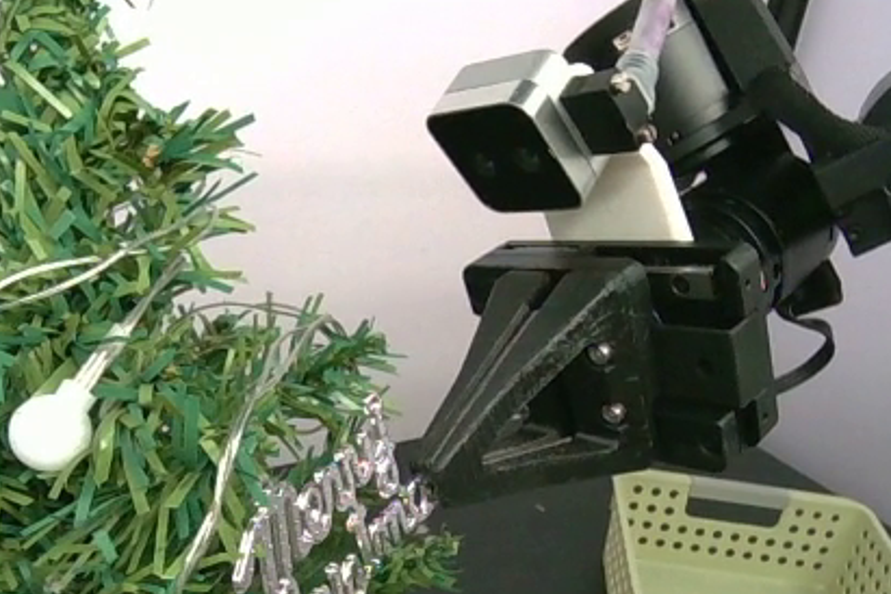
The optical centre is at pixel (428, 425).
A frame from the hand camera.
From the gripper camera's point of view, where exactly is the white bead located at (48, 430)? Please answer with x, y, z in centimetres using the axes x right, y down, z forward.
=> (-7.5, 0.1, 16.5)
